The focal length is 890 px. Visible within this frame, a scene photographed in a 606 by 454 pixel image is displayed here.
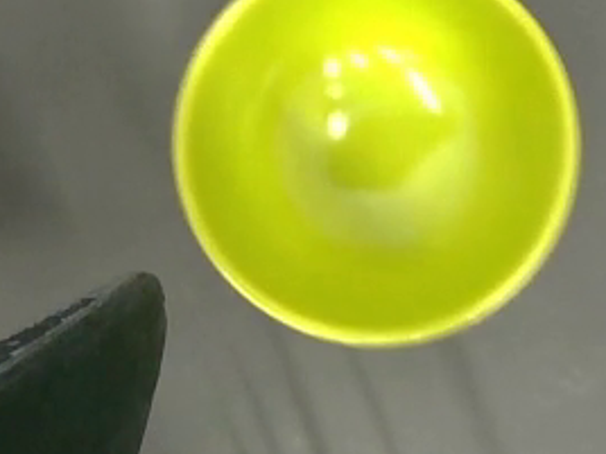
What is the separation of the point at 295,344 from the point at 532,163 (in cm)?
10.3

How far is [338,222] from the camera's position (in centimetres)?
28.4

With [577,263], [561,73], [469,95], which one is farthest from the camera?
[577,263]

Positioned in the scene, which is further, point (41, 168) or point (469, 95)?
point (41, 168)

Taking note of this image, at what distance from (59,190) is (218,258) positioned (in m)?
0.086

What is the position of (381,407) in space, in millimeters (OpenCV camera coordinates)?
(27, 61, 303)

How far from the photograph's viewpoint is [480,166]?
0.274 meters

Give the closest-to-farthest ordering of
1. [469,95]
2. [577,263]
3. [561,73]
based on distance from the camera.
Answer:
1. [561,73]
2. [469,95]
3. [577,263]

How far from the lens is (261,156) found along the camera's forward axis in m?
0.273

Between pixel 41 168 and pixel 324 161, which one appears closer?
pixel 324 161

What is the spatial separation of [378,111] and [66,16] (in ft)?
0.364

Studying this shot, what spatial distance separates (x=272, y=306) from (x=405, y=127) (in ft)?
0.244

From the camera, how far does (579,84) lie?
29.5 centimetres

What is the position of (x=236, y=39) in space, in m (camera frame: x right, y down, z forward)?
(-0.018, -0.053, 0.252)

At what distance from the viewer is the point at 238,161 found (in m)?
0.266

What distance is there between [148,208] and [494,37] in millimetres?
129

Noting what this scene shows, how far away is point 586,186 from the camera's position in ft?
0.971

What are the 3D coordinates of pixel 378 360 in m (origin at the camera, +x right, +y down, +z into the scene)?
(0.026, 0.045, 0.303)

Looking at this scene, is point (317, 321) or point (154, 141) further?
point (154, 141)

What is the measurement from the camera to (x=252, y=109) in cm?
26.7

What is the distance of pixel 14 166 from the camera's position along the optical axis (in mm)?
310

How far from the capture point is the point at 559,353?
0.978 feet

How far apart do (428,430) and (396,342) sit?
0.228 feet
